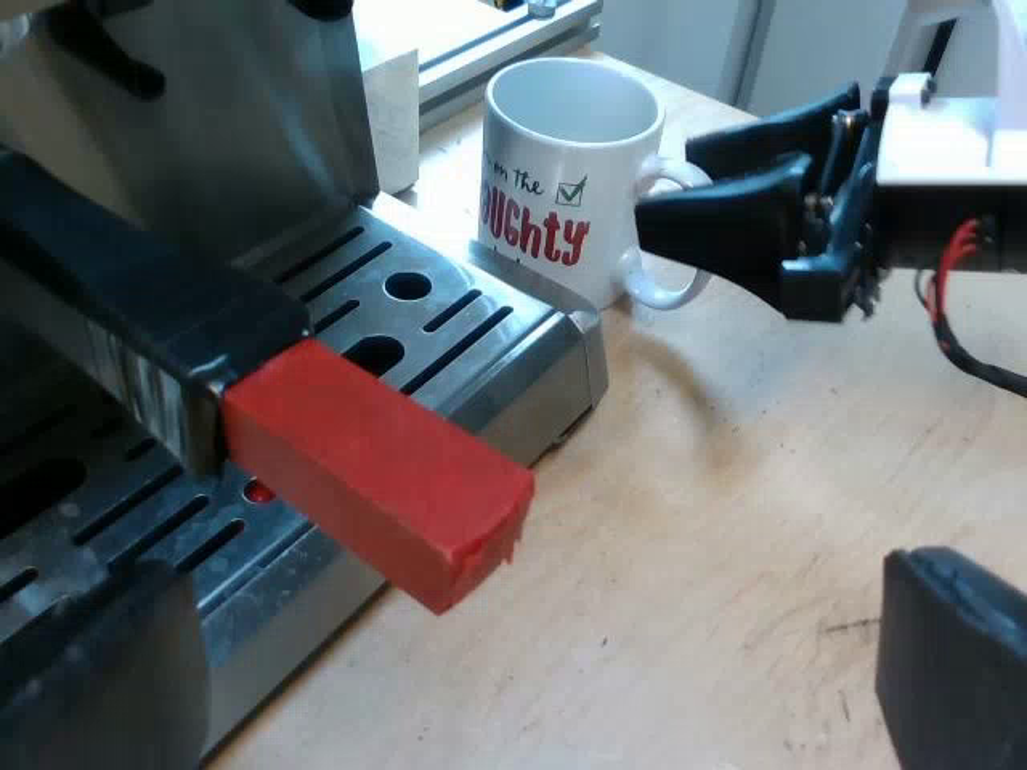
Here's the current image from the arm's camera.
If a text caption were centered exactly between the red block @ (405,488) and the mug @ (572,124), on which side of the caption would the mug @ (572,124) be: left or right? right
Sweeping a sheet leftward across the whole view, which ends up covered last: the mug @ (572,124) or the red block @ (405,488)? the red block
